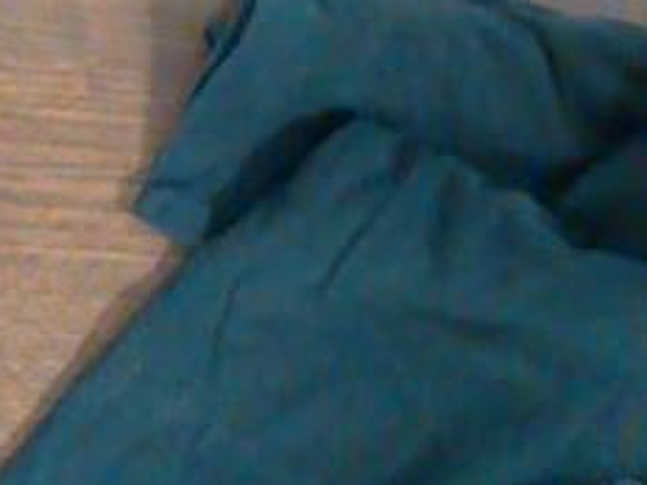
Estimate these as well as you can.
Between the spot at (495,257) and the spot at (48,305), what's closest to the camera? the spot at (48,305)
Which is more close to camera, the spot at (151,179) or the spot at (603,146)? the spot at (151,179)
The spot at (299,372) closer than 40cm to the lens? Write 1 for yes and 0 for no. 1
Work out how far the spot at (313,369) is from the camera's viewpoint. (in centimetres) 27.6cm
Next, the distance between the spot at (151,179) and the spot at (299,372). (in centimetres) 7.2cm
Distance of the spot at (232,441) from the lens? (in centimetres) 26.2cm
